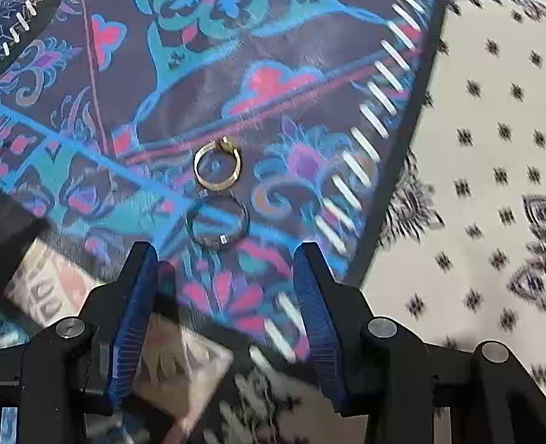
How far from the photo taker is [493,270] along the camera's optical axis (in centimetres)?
12.5

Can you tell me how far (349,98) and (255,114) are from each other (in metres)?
0.038

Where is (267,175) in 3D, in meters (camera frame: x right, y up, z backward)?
(-0.002, 0.017, -0.144)

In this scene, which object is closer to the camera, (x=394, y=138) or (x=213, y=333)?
(x=213, y=333)

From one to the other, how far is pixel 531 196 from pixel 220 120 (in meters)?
0.133

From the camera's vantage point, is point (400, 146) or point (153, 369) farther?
point (400, 146)

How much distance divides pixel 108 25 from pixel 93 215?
103 mm

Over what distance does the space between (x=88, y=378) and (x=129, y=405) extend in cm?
4.8

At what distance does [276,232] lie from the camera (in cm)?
13.5

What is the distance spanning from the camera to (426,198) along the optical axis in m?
0.142

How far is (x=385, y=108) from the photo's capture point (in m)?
0.145

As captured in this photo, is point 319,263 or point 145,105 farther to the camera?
point 145,105

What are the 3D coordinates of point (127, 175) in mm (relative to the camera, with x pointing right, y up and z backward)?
(-56, 17, -142)

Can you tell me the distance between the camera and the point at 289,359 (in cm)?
11.6

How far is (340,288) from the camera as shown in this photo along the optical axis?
100 millimetres

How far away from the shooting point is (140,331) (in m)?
0.092

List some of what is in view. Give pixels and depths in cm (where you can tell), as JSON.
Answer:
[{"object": "patterned bedspread", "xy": [517, 132], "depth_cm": 13.9}, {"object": "silver ring", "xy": [218, 224]}, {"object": "gold ring", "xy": [218, 165]}]

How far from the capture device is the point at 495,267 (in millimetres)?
125
